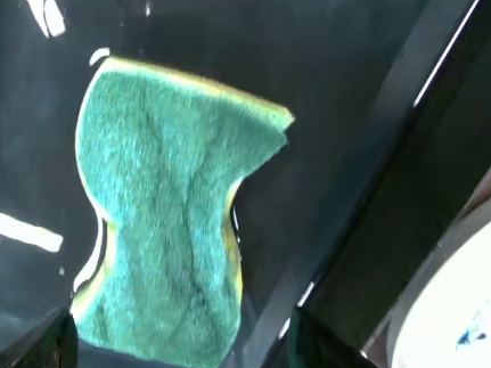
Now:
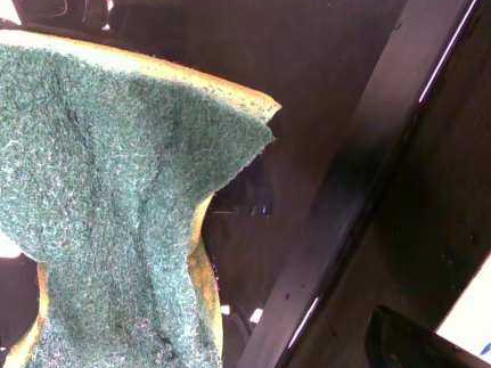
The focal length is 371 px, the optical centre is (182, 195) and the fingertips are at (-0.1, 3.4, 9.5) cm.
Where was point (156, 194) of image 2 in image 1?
[202, 176]
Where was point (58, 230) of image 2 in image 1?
[134, 197]
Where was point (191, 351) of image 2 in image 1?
[218, 297]
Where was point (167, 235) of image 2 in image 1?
[207, 206]
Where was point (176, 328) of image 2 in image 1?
[207, 278]
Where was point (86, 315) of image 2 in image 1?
[146, 260]
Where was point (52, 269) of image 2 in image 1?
[125, 225]
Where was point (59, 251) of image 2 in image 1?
[133, 212]
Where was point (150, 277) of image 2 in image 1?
[191, 240]
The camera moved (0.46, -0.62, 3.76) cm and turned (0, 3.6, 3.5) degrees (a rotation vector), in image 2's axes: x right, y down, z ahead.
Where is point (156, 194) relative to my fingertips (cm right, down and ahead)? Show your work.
In image 1: (202, 176)
Lens distortion: small
Without the rotation = (202, 176) rotated by (0, -3.6, -3.5) degrees = (177, 176)
Parallax in x = 177 - 156 = 21 px
Pixels from centre = 177 - 182 = -5 px
Depth = (focal length * move right - pixels from centre * move ahead) / parallax = (371 * 0.46 - (-5) * 3.76) / 21 = (170.66 - (-18.8)) / 21 = 189.46 / 21 = 9.0 cm
Right of the camera = (x - centre x) * depth / focal length = (156 - 182) * 9.0 / 371 = -0.6 cm
Down from the camera = (y - centre y) * depth / focal length = (194 - 195) * 9.0 / 371 = 0.0 cm
From the fingertips = (right, down, depth) - fingertips = (-0.6, 0.0, 9.0) - (-0.1, 3.4, 9.5) = (-0.5, -3.4, -0.5) cm
Would closing now pinch that exact spot? no
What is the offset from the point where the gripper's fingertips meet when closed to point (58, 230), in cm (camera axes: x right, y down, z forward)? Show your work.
In image 1: (134, 197)
Lens distortion: small
Without the rotation = (134, 197) rotated by (0, -3.6, -3.5) degrees = (110, 201)
Parallax in x = 110 - 58 = 52 px
Pixels from centre = 110 - 182 = -72 px
Depth = (focal length * move right - pixels from centre * move ahead) / parallax = (371 * 0.46 - (-72) * 3.76) / 52 = (170.66 - (-270.72)) / 52 = 441.38 / 52 = 8.5 cm
Right of the camera = (x - centre x) * depth / focal length = (58 - 182) * 8.5 / 371 = -2.8 cm
Down from the camera = (y - centre y) * depth / focal length = (230 - 195) * 8.5 / 371 = 0.8 cm
From the fingertips = (right, down, depth) - fingertips = (-2.8, 0.8, 8.5) - (-0.1, 3.4, 9.5) = (-2.7, -2.6, -1.0) cm
Would closing now pinch that exact spot? no
